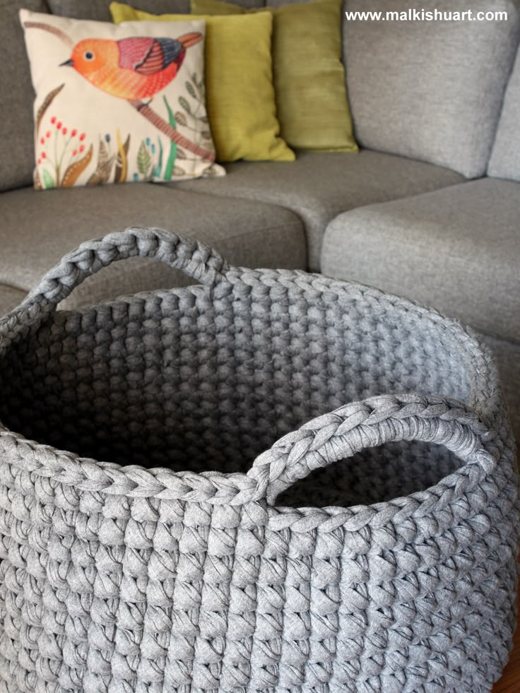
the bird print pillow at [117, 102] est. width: 0.46 m
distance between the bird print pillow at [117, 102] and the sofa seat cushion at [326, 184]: 0.55 m
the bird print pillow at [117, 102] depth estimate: 2.95 m
